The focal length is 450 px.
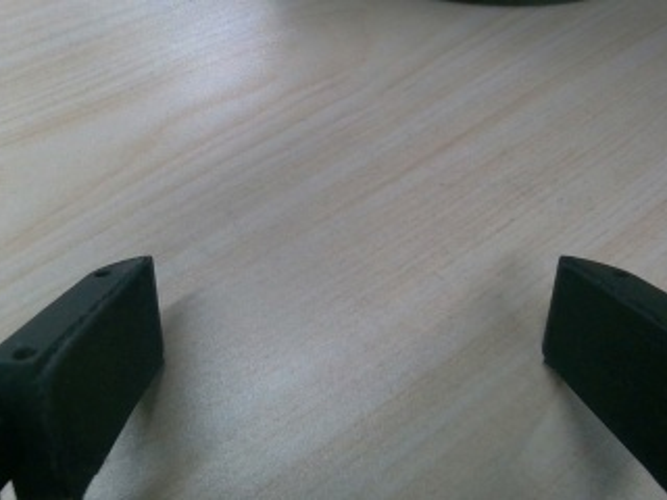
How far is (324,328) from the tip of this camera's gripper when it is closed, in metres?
0.020

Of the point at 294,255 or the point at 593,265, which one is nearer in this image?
the point at 593,265

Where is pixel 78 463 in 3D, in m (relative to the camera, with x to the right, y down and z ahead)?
(-0.037, 0.031, 0.064)

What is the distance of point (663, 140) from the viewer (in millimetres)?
165

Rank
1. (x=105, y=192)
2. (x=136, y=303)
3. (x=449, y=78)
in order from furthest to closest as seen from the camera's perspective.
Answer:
(x=449, y=78) → (x=105, y=192) → (x=136, y=303)

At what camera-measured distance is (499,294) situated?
134mm

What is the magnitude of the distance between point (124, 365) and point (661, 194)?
0.553 ft

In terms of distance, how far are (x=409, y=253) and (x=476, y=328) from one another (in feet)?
0.094

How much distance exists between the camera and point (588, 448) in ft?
0.378

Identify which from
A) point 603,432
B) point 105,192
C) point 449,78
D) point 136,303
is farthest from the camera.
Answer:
point 449,78

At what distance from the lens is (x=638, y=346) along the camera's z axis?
2.98 inches

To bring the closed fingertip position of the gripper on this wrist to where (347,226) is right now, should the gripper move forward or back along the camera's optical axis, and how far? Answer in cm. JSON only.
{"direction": "forward", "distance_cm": 2.8}

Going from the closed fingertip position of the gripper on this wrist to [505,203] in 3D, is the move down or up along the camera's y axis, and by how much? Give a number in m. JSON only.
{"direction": "up", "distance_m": 0.023}

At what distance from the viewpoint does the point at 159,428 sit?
0.366 feet

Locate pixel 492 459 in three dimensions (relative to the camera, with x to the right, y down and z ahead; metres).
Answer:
(0.039, 0.052, 0.113)

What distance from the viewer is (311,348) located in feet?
0.404

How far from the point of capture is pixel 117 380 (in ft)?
0.255

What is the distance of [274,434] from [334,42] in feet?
0.486

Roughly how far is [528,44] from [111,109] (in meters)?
0.165

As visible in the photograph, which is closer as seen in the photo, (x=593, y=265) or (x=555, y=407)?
(x=593, y=265)

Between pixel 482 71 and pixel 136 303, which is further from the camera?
pixel 482 71

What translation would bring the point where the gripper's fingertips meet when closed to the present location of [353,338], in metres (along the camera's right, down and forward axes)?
(0.002, 0.017, 0.011)

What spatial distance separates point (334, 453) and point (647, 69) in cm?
18.6

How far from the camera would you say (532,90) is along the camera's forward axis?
174 mm

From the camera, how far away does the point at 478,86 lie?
0.174 m

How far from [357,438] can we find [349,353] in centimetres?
2.2

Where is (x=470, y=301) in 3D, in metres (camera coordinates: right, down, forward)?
(0.039, 0.015, 0.133)
